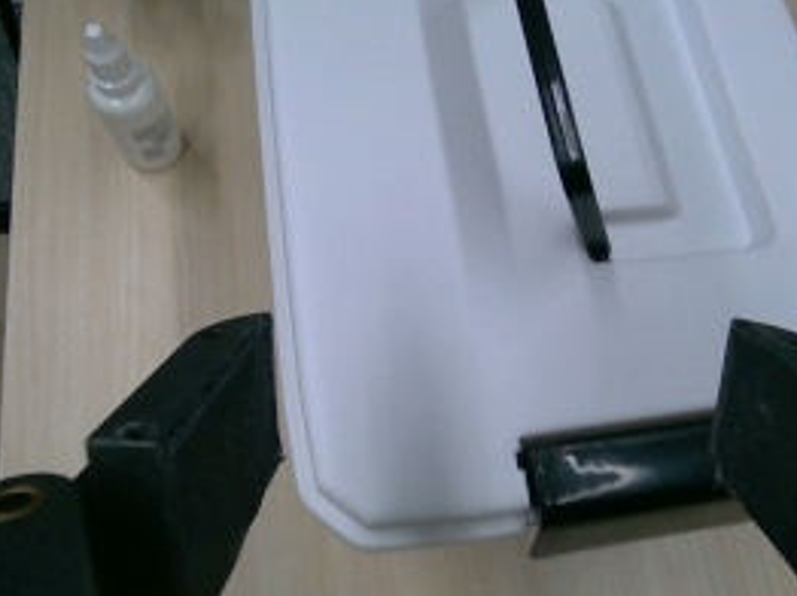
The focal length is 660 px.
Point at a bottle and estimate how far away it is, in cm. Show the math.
Location: (135, 104)
Endpoints: (97, 114), (154, 79)
Size in pixels = √((154 − 97)² + (114 − 79)²) = 67 px
Real size ≈ 2.9 cm
Depth = focal length × real size / size in pixels = 660 × 2.9 / 67 = 28.6 cm
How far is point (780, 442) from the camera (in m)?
0.084
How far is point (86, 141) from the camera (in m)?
0.343
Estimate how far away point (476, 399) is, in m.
0.167
